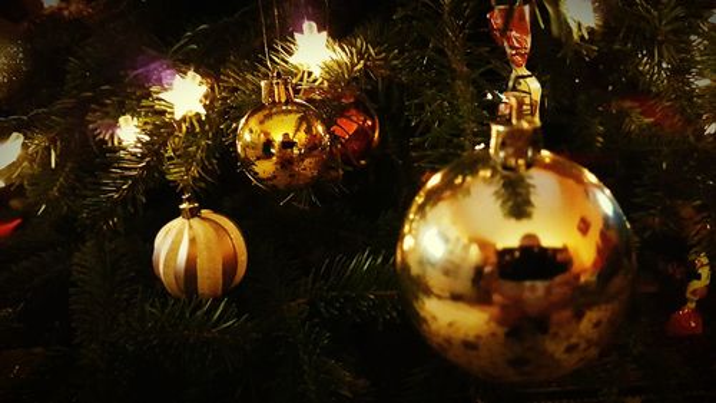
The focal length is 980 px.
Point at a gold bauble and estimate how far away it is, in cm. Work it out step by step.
Position in the image: (514, 260)
Endpoints: (494, 125), (540, 377)
Size in pixels = √((540 − 494)² + (377 − 125)²) = 256 px
True size ≈ 7.6 cm
Depth = focal length × true size / size in pixels = 980 × 7.6 / 256 = 29.1 cm
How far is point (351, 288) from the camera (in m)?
0.399
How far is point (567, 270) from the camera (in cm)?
28.6
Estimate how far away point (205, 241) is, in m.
0.392
